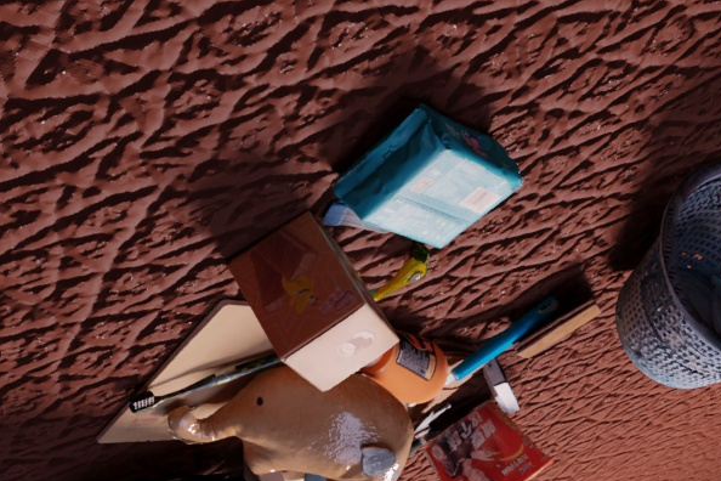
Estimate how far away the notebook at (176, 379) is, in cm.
99.8
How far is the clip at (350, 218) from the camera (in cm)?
85.9
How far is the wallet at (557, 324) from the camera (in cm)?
122.3
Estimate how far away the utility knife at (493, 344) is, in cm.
117.0
